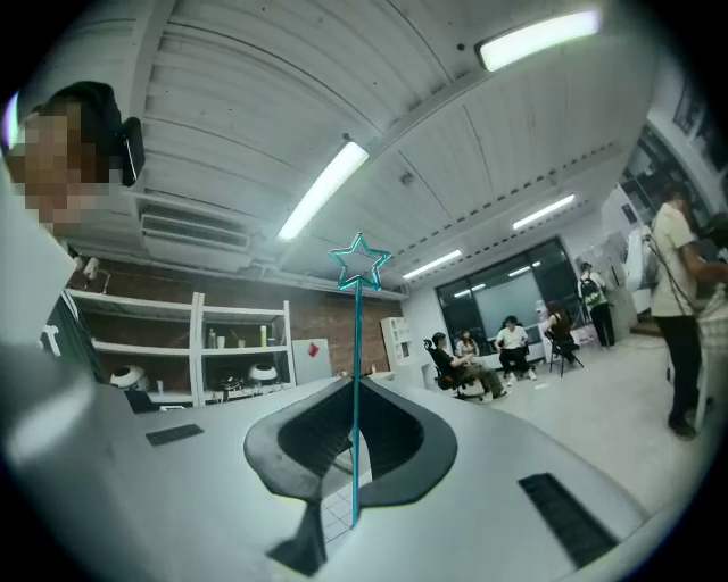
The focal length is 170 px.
Of the spot at <504, 287> and the spot at <246, 358>, the one in front from the camera's view is the spot at <246, 358>.
In this photo, of the spot at <361, 230> and the spot at <221, 340>, the one closer to the camera is the spot at <221, 340>.
By my estimate, the spot at <502, 205> is 1.97 m from the camera.
The actual distance between the spot at <502, 205> and the spot at <221, 340> is close to 3.90 m.
In camera coordinates, the spot at <437, 144> has a depth of 1.24 m.
The spot at <279, 358> sits 2.00 m from the camera.
